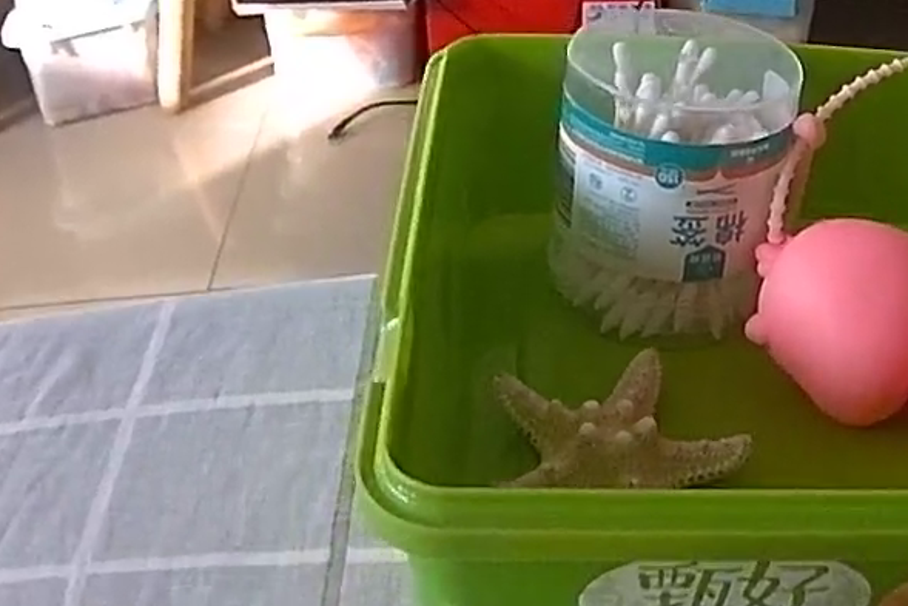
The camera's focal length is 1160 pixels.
Input: If the arm reached for the image centre instead of the cotton-swab jar, which way would it be off from the cotton-swab jar, right or left?
A. left
B. right
Output: A.
Input: Gust hitting the cotton-swab jar on its centre-facing side: would it move left or right in the photo?
A. right
B. left
Output: A.
